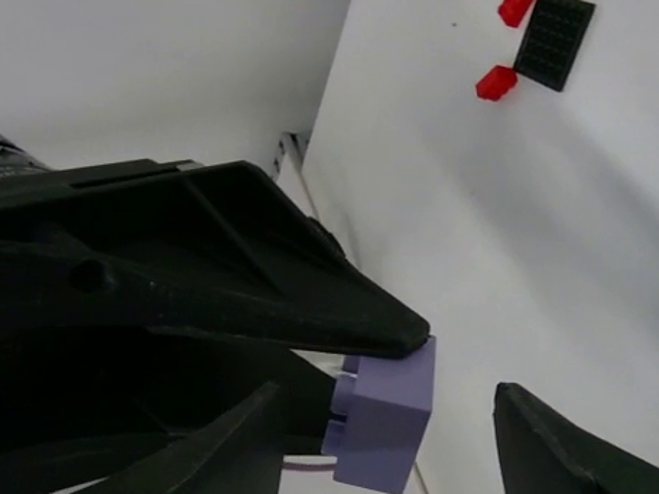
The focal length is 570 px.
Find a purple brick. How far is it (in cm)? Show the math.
Position in the image: (385, 419)
Opposite edges: (364, 488), (390, 360)
Size in the image = √((390 - 364)² + (488 - 360)²) = 131 px
Physical size ≈ 3.4 cm
Depth = focal length · physical size / size in the image = 570 · 3.4 / 131 = 14.8 cm
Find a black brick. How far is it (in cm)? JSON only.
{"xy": [554, 41], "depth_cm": 33.0}
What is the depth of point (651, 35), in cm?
27.7
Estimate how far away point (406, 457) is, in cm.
14.1
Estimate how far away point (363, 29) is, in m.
0.552
